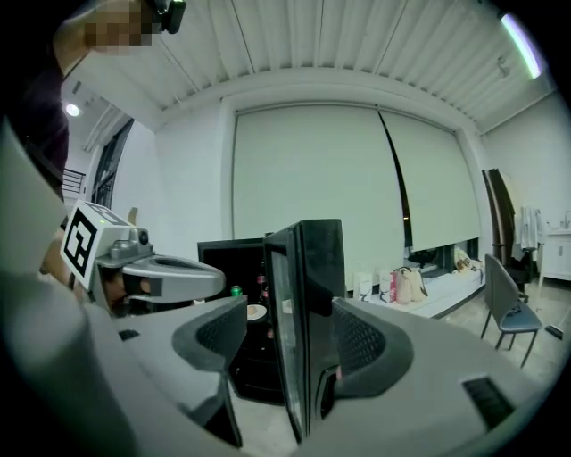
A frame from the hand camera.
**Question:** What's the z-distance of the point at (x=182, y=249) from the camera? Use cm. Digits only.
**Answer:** 107.8

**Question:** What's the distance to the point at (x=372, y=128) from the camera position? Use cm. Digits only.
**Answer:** 121.1

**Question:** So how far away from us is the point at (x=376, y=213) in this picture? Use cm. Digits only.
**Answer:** 118.9

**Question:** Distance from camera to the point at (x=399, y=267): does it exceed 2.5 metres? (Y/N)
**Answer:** N.

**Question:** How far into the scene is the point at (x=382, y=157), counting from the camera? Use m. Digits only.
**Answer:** 1.199

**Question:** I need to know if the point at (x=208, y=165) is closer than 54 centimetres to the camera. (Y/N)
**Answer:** N.

